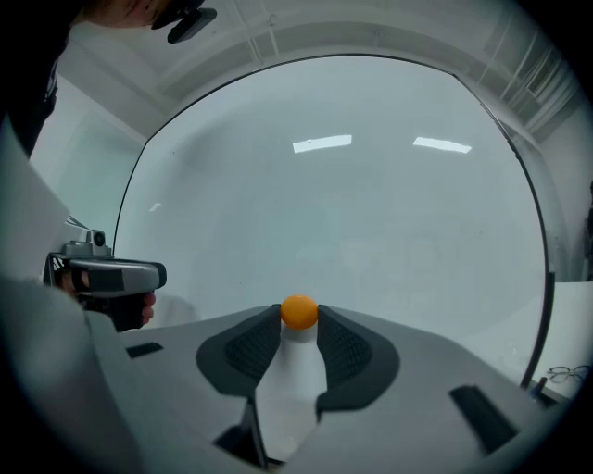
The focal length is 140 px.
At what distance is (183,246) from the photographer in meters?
0.177

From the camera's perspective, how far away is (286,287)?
0.140 metres

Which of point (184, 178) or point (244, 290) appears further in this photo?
point (184, 178)

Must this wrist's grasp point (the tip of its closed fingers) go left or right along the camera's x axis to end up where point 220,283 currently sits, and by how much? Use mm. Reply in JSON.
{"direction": "left", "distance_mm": 88}

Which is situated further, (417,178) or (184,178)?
(184,178)

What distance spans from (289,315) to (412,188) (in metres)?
0.189

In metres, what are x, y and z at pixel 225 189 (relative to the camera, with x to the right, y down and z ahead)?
(-0.101, -0.068, 0.179)

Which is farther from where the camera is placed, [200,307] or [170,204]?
[170,204]

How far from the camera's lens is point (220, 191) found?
0.179 meters

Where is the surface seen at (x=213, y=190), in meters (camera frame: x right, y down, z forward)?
(-0.123, -0.069, 0.181)

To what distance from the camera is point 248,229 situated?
16.2 cm

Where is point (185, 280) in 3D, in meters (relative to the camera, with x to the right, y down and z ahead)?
(-0.163, 0.064, 0.167)

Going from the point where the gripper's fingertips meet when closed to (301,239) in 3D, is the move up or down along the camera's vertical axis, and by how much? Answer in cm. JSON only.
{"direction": "up", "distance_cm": 5.1}

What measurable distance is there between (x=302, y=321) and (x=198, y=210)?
0.657 feet

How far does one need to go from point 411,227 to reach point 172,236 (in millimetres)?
335

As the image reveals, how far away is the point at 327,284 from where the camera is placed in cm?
13.3

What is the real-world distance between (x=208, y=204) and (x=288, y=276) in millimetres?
151

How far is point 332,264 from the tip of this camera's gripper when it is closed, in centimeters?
5.8

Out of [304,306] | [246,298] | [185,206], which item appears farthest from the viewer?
[185,206]

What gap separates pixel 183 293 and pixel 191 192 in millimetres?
159

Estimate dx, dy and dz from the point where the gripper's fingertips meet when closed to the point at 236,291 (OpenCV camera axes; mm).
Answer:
(-63, 9, 42)

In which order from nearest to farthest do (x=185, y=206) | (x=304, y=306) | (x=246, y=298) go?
(x=304, y=306) < (x=246, y=298) < (x=185, y=206)

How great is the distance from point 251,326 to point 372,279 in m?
0.116

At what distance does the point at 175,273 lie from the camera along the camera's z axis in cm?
17.4

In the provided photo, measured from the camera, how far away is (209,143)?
8.03 inches

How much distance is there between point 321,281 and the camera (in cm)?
13.5

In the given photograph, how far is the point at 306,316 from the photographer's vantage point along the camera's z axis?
102 mm
